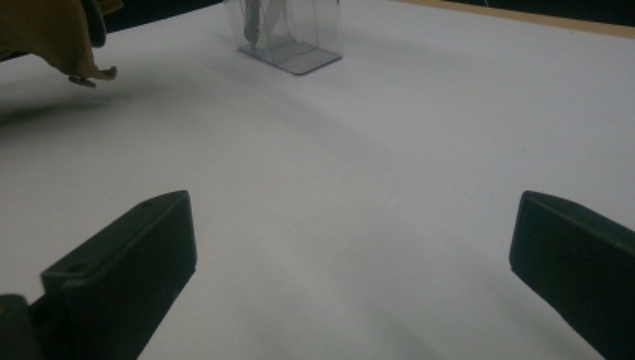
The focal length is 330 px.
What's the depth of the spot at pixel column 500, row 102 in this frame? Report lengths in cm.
23.9 cm
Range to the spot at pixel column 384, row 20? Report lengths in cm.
41.3 cm
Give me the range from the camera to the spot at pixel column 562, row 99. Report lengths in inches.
9.2 in
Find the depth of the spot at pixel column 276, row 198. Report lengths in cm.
18.7 cm
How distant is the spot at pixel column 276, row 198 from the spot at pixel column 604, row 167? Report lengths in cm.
18.2 cm
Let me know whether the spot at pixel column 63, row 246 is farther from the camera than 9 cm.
Yep
